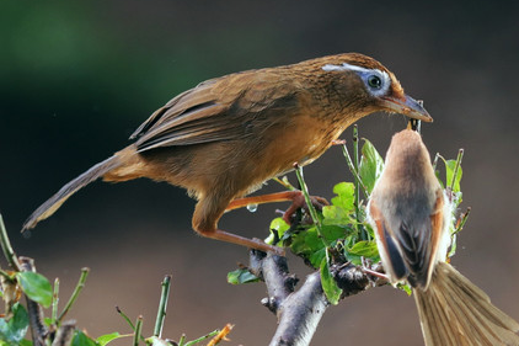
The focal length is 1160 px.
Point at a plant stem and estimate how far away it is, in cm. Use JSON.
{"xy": [357, 184], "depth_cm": 51.6}
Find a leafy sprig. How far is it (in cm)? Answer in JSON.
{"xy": [351, 218], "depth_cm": 50.9}
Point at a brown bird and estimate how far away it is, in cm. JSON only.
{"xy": [249, 134], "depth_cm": 60.7}
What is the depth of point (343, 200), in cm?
52.4
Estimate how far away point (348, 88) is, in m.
0.601
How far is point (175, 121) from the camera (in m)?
0.615
